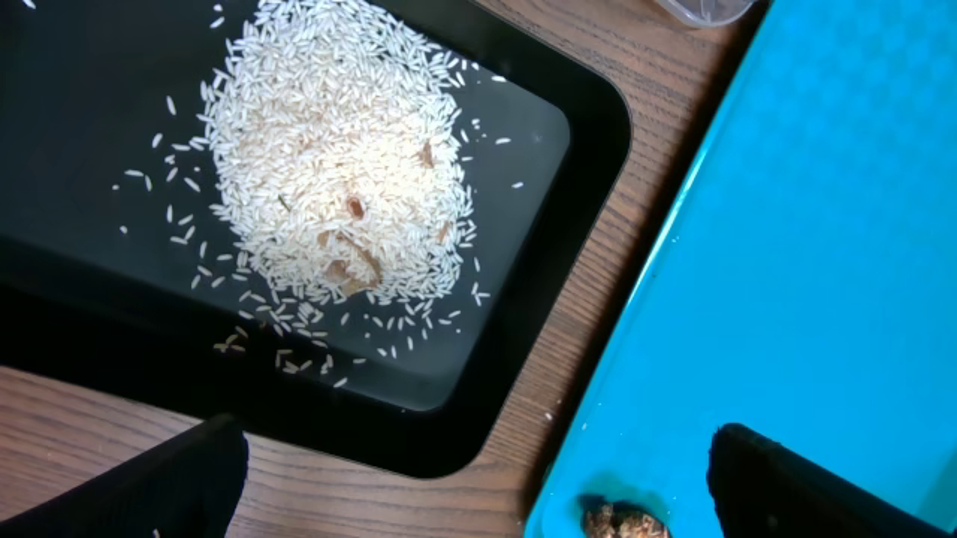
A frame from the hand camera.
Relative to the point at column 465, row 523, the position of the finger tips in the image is higher.
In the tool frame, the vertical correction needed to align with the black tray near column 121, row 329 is 44 mm down.
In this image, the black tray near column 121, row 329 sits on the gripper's left.
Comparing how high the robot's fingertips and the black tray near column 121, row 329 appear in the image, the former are lower.
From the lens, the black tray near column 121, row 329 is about 210 mm away.
